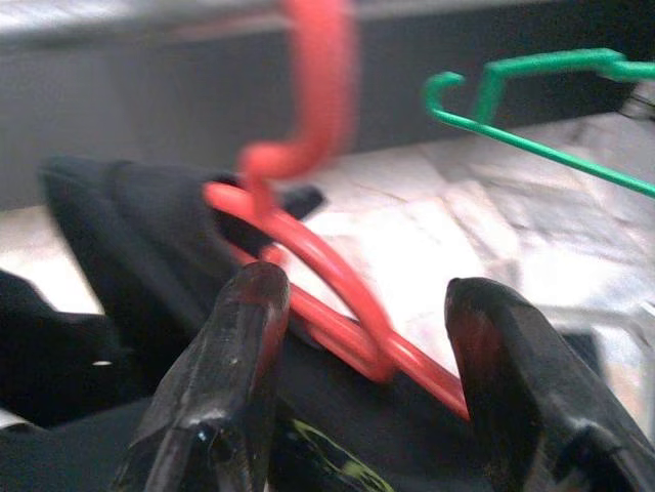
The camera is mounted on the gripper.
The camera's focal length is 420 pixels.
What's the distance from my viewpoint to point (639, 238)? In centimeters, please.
approx. 110.6 cm
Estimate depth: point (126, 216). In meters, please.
approx. 0.157 m
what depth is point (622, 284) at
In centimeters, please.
approx. 101.7 cm
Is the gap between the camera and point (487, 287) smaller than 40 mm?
no
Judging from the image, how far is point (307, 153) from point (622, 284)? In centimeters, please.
approx. 115.9 cm
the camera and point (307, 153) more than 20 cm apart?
no
